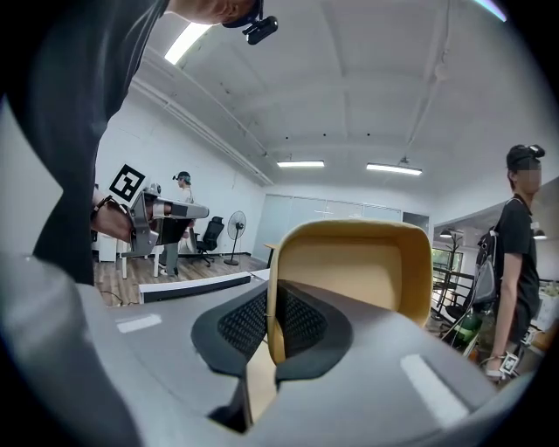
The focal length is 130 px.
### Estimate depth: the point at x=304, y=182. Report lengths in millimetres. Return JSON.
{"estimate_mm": 4506}

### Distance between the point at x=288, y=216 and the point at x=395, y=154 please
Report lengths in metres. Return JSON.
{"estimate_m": 3.758}

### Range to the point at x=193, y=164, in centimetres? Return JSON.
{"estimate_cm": 266.8}

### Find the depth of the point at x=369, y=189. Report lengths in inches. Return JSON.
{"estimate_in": 140.6}

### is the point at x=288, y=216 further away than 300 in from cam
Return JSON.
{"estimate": false}

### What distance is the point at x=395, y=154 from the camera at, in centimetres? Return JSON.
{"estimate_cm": 266.3}

